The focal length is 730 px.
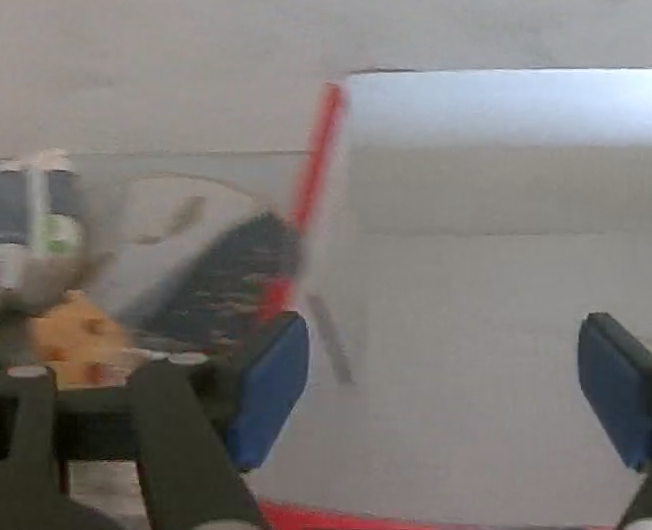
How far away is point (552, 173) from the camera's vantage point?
1.174 ft

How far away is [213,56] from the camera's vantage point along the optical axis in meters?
0.575

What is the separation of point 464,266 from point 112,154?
27.5 centimetres

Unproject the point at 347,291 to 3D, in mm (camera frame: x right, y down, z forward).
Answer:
(10, 13, 349)

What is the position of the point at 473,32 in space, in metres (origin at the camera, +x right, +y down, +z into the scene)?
(0.111, -0.177, 0.532)

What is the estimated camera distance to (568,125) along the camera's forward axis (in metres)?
0.333

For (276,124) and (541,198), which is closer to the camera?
(541,198)

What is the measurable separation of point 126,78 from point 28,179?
0.538ft

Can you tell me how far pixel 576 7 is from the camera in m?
0.532

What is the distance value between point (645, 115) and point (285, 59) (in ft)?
1.014

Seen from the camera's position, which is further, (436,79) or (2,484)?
(436,79)

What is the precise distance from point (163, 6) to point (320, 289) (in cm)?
45.2

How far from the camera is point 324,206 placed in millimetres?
312

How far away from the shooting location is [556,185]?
1.188 ft

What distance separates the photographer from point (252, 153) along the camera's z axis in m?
0.489

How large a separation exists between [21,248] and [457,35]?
1.146 ft

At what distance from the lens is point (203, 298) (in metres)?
0.416

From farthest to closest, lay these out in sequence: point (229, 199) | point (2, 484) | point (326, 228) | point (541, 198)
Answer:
point (229, 199)
point (541, 198)
point (326, 228)
point (2, 484)

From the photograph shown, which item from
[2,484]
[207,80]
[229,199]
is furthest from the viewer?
[207,80]

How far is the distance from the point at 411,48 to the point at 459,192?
195 millimetres

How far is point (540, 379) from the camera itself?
13.30 inches

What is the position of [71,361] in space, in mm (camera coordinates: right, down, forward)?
(-125, 49, 344)
